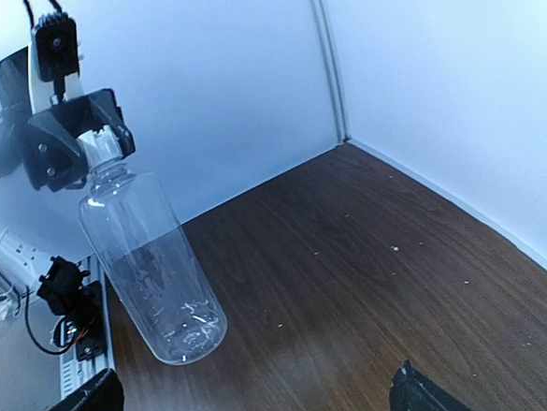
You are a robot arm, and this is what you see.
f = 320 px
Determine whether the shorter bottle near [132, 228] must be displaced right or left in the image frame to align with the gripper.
Right
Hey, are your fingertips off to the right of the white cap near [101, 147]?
Yep
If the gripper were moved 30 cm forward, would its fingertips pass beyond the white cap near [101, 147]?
Yep
